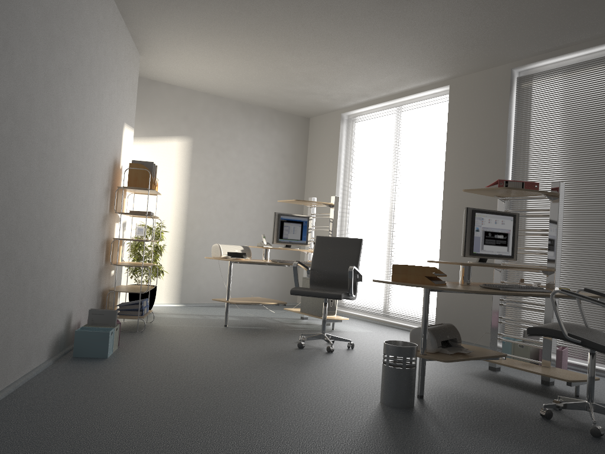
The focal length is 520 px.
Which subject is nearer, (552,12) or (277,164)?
(552,12)

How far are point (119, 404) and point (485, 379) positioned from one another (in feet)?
8.91

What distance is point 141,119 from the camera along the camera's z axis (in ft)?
22.5

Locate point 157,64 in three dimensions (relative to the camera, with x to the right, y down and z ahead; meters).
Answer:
(-1.75, -1.96, 6.30)

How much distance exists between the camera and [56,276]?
12.0ft

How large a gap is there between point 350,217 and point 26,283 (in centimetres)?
499

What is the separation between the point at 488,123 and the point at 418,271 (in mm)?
2842

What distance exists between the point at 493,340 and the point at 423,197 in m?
2.52

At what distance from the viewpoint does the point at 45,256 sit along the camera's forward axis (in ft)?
11.1

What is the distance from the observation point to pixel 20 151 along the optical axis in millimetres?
2878

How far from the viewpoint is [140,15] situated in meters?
4.95

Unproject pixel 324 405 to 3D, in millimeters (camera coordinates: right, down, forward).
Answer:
(127, 1053, 3087)

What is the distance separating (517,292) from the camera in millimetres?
3279

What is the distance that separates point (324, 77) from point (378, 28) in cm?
157

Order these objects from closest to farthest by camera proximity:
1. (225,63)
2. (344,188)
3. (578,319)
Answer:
1. (578,319)
2. (225,63)
3. (344,188)

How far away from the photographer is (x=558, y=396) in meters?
3.38

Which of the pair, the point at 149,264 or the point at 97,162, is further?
the point at 149,264

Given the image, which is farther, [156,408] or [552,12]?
[552,12]

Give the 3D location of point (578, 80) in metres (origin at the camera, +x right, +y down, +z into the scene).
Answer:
(2.61, -1.38, 4.94)

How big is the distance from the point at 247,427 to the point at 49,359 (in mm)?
1765

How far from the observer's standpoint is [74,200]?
3.92m

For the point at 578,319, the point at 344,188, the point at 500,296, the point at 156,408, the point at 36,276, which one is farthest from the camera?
the point at 344,188

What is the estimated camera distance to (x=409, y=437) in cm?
266
